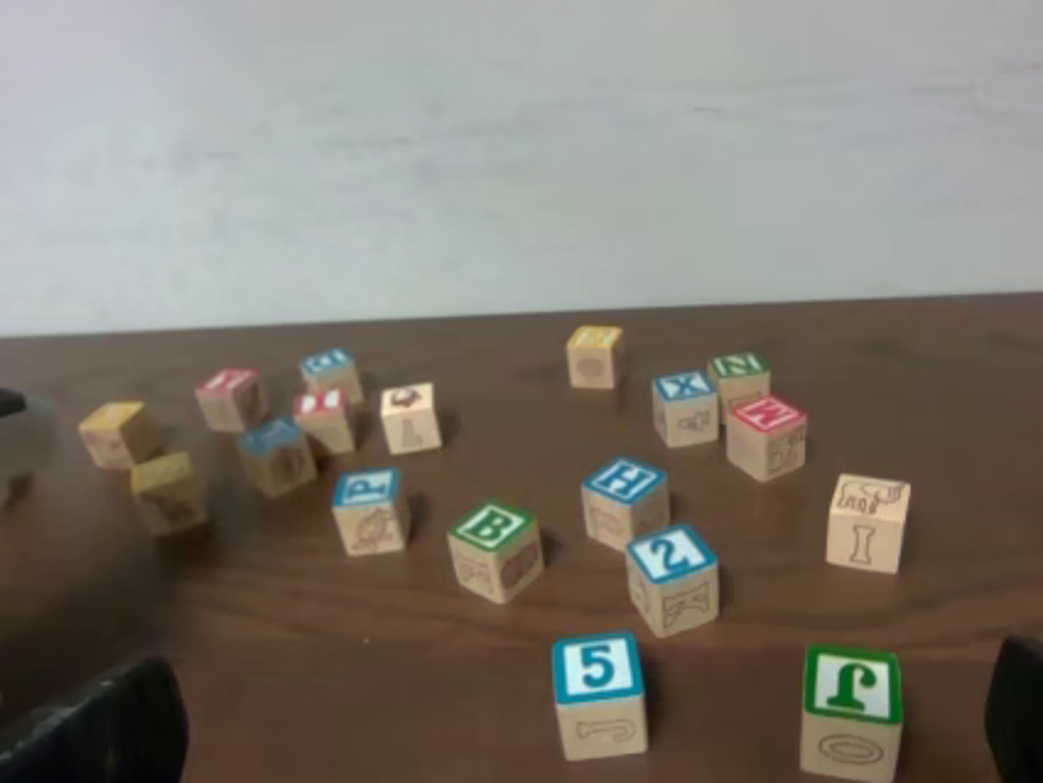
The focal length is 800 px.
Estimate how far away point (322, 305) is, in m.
0.657
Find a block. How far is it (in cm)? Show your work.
Location: (852, 710)
Edge pixels: (849, 778), (855, 648)
Size in the image = √((855 − 849)² + (778 − 648)²) = 130 px
Actual size ≈ 4.2 cm
Distance = focal length × actual size ÷ size in the image = 800 × 4.2 ÷ 130 = 25.8 cm
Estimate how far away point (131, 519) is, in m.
0.445
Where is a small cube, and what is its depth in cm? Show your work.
Location: (867, 511)
Edge pixels: (859, 569), (873, 479)
Size in the image = √((873 − 859)² + (569 − 479)²) = 91 px
Actual size ≈ 3.9 cm
Distance = focal length × actual size ÷ size in the image = 800 × 3.9 ÷ 91 = 34.3 cm
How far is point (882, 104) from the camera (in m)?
0.521
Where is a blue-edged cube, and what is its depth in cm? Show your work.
Location: (629, 487)
Edge pixels: (582, 503), (668, 503)
Size in the image = 668 − 582 = 86 px
Actual size ≈ 3.9 cm
Distance = focal length × actual size ÷ size in the image = 800 × 3.9 ÷ 86 = 36.3 cm
